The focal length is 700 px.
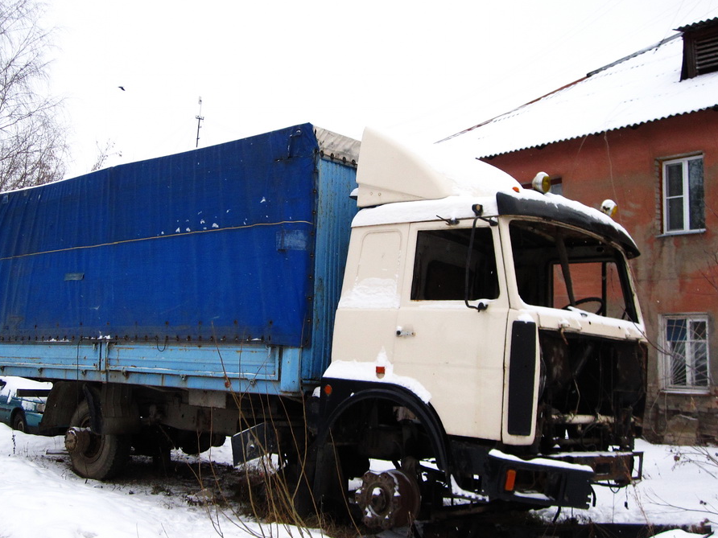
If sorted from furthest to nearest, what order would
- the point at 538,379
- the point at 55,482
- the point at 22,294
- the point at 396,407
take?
the point at 22,294
the point at 55,482
the point at 396,407
the point at 538,379

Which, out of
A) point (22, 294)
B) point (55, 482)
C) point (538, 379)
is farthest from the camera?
point (22, 294)

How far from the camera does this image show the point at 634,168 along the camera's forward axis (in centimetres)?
1306

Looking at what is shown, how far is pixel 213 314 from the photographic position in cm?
653

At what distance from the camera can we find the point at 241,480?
702 centimetres

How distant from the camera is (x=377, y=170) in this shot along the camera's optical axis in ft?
18.7

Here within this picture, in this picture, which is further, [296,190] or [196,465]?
[196,465]

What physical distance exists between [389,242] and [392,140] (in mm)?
838

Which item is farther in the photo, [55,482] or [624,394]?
[55,482]

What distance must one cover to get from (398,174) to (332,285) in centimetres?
114

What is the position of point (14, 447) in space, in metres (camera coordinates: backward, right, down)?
(-9.37, -4.63, 2.40)

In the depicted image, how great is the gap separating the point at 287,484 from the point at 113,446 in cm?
285

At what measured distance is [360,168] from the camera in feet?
19.0

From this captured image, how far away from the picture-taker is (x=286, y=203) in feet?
19.8

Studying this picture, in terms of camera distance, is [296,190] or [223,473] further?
[223,473]

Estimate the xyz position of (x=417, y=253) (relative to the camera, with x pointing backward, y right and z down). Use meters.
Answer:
(-5.30, 0.44, -0.12)

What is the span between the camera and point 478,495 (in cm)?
500

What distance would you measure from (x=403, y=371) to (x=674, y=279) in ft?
29.5

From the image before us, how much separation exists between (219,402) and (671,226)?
945 cm

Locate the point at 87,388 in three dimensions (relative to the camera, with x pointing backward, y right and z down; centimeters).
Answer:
(-813, -316, 140)

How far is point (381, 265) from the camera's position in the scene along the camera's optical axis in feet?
17.9

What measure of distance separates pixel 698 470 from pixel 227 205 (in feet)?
20.6

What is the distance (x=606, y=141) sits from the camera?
43.9 feet
